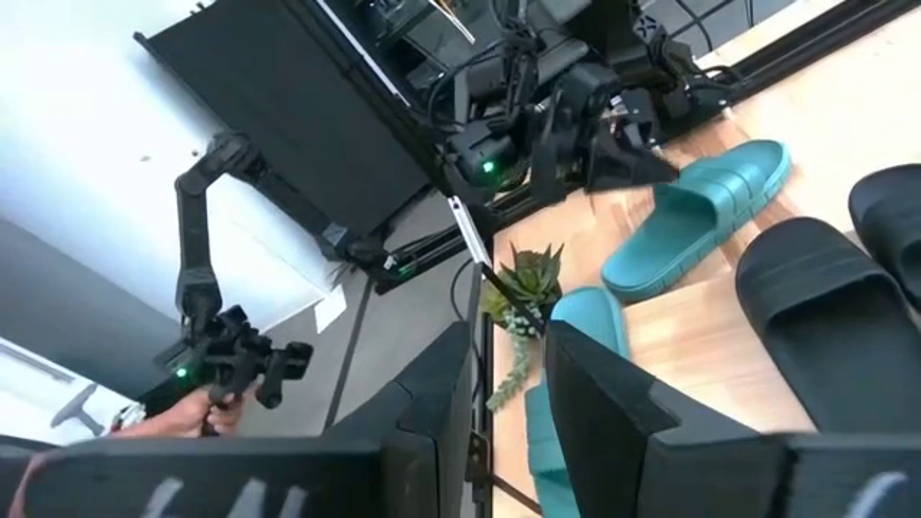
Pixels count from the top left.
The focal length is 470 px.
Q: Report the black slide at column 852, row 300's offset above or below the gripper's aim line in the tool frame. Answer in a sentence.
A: It's 9.3 cm down.
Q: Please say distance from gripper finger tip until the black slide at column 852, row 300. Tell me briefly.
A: 35.9 cm away.
